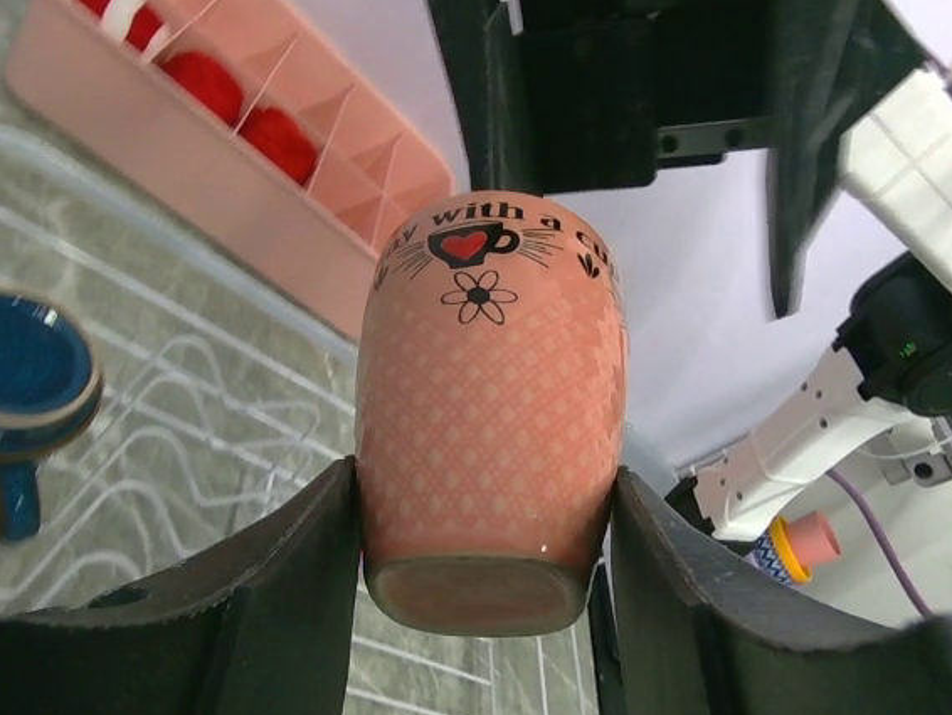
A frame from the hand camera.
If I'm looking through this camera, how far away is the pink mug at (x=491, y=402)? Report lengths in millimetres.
around 124 mm
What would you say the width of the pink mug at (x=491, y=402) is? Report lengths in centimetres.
around 5.6 cm
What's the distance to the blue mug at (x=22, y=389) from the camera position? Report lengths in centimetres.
around 21.8 cm
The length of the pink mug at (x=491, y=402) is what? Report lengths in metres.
around 0.099 m
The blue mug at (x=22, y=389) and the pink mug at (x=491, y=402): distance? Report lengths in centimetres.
around 18.6 cm
